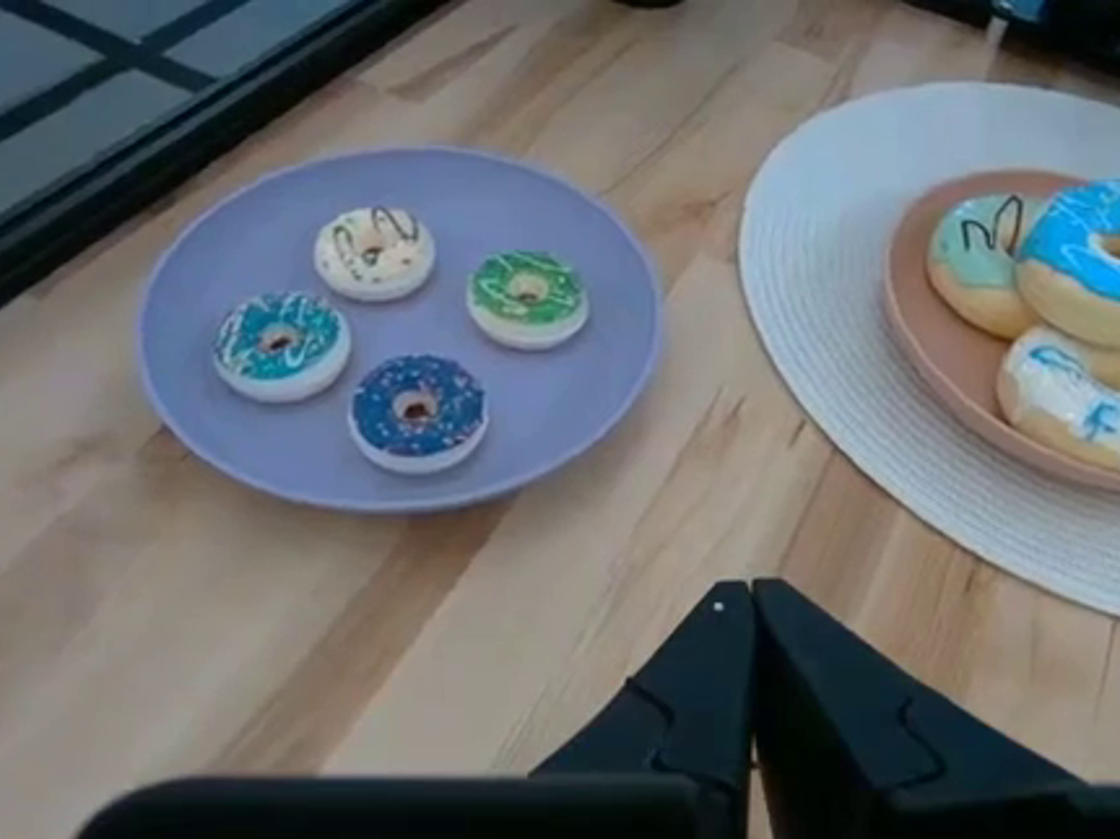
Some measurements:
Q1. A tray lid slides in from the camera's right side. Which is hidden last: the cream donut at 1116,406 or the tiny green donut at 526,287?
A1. the tiny green donut

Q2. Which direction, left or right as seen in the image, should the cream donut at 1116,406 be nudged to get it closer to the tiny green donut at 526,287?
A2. left

